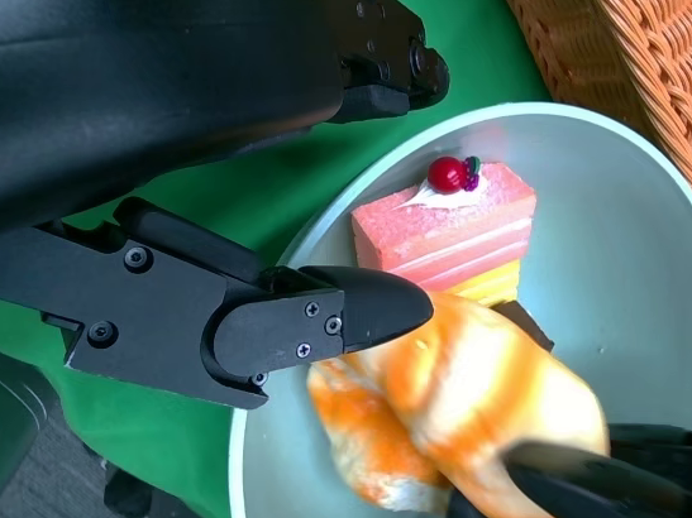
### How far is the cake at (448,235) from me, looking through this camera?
It's 17.1 cm away.

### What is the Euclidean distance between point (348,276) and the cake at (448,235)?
I'd say 5.7 cm.

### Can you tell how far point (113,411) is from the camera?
Somewhere near 19.5 cm.

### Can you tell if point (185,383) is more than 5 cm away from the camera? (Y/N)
Y

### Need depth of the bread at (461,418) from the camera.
It's about 14.5 cm away.

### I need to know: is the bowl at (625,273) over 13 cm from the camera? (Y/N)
Y

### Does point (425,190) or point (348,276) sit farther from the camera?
Point (425,190), it's more distant.

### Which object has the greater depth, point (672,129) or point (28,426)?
Point (28,426) is deeper.

